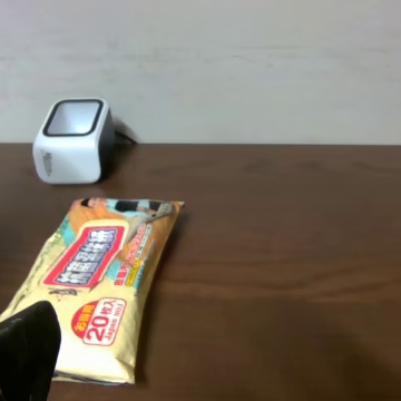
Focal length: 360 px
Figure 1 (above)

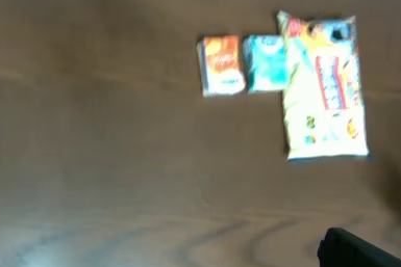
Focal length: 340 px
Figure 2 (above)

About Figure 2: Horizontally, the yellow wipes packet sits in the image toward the right.
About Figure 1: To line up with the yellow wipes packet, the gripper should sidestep left.
